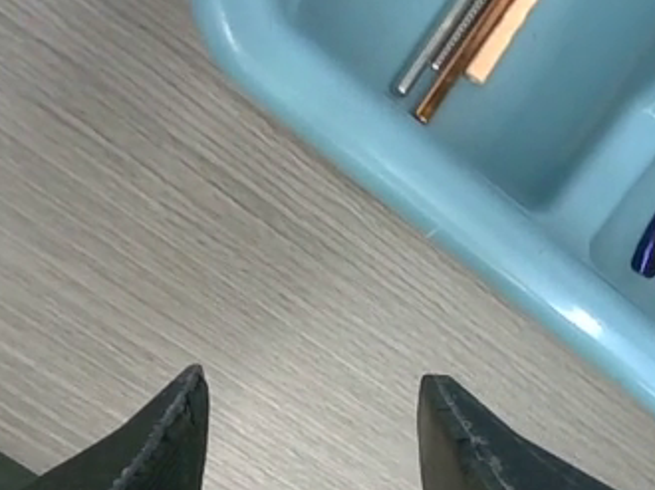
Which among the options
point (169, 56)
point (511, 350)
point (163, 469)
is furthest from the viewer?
point (511, 350)

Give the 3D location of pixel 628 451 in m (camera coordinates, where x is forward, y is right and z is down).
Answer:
(0.318, 0.125, 0.086)

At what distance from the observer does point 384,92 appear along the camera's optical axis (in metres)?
0.285

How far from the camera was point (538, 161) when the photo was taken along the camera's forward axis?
0.293m

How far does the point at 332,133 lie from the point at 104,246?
123 mm

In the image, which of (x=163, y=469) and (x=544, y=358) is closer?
(x=163, y=469)

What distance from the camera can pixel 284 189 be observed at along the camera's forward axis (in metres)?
0.291

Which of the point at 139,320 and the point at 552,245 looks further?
the point at 139,320

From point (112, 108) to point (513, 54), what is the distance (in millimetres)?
146

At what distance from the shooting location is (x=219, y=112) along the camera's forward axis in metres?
0.285

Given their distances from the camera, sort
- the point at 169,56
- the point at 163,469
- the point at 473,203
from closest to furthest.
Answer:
the point at 163,469
the point at 473,203
the point at 169,56

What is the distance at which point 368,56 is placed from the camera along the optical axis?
282mm

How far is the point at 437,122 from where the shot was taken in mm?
288

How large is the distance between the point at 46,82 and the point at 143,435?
0.661 ft

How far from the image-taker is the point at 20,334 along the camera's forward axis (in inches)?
11.25

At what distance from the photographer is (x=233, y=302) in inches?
11.55

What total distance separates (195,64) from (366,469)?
0.550 feet

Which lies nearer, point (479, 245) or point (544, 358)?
point (479, 245)

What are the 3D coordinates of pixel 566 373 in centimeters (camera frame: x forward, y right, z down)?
(31.1, 9.7, 5.2)

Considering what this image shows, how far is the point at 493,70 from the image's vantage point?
0.946 ft

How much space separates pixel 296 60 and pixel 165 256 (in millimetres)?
118

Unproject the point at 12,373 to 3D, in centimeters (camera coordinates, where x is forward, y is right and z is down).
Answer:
(28.7, -11.7, 4.8)

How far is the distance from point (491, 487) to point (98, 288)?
0.737 feet
